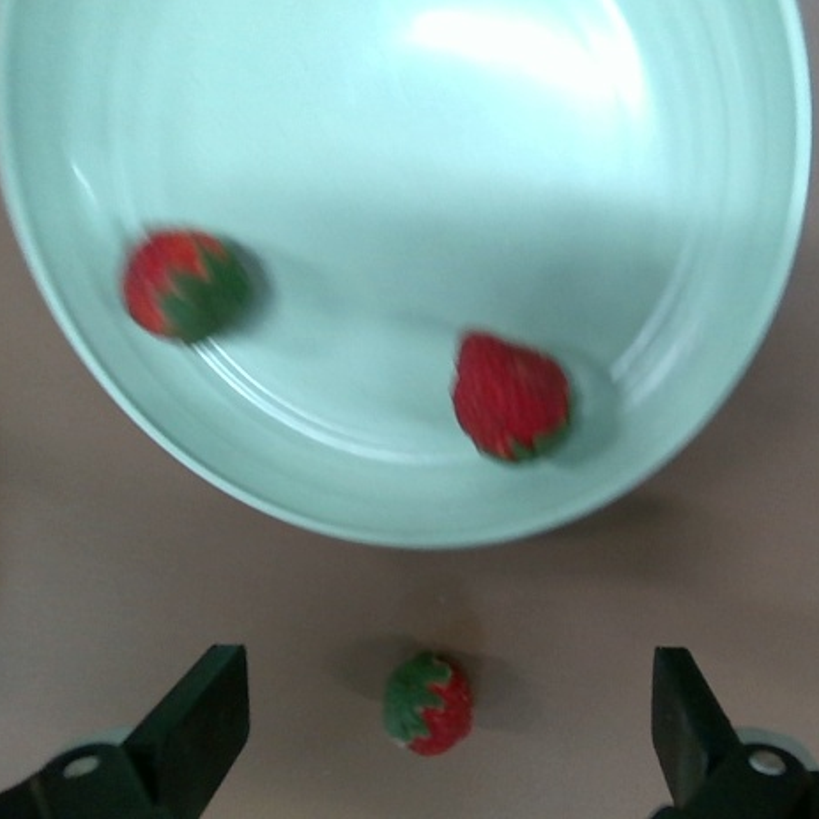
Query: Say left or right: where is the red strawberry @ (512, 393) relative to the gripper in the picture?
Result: right
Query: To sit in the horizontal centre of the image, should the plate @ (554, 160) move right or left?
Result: left
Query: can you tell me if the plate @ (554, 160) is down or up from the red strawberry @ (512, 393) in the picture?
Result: up
